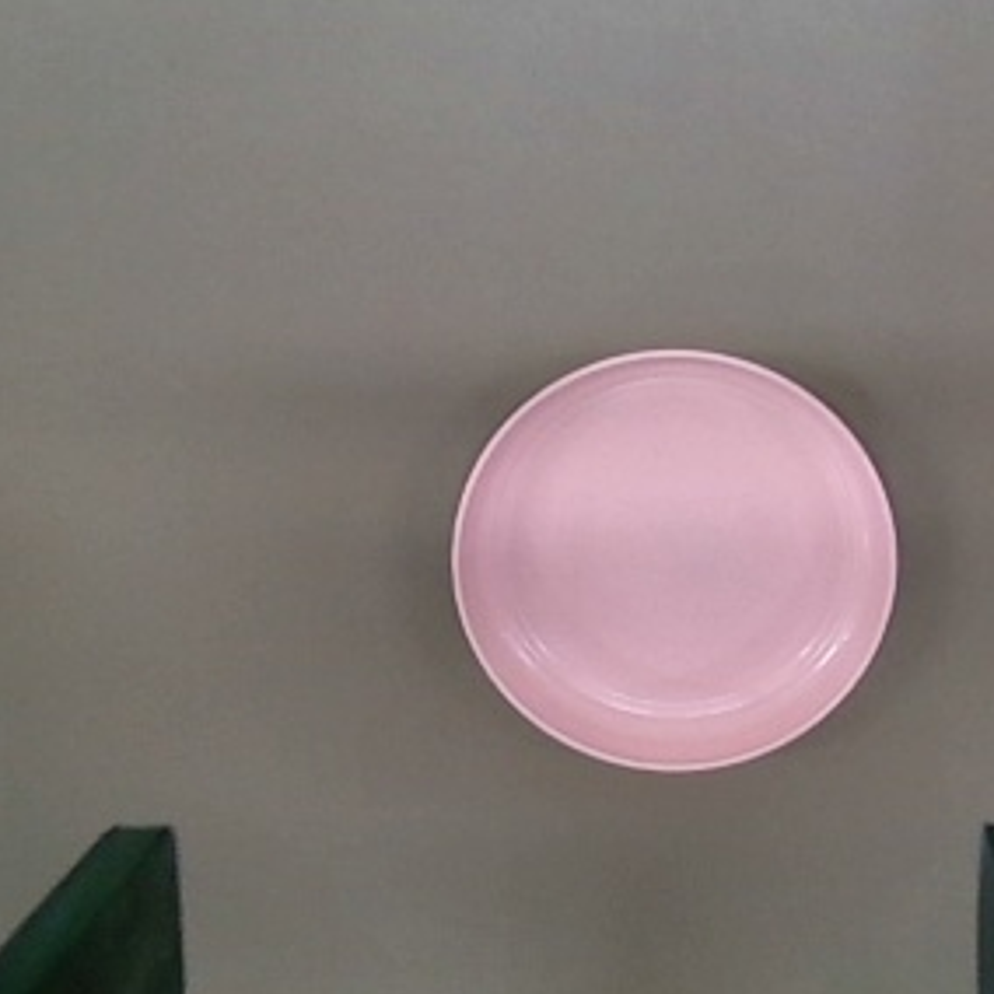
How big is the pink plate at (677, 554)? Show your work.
Physical size ~ 19.6 cm
Edge pixels: (456, 560), (894, 560)
Size in pixels = 894 - 456 = 438 px
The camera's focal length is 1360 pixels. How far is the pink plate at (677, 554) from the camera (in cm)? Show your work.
Distance from the camera = focal length * physical size / size in pixels = 1360 * 19.6 / 438 = 60.9 cm
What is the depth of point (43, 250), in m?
0.605
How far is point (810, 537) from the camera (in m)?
0.620
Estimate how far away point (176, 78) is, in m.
0.590
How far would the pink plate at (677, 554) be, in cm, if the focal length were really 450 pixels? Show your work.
Distance from the camera = focal length * physical size / size in pixels = 450 * 19.6 / 438 = 20.1 cm
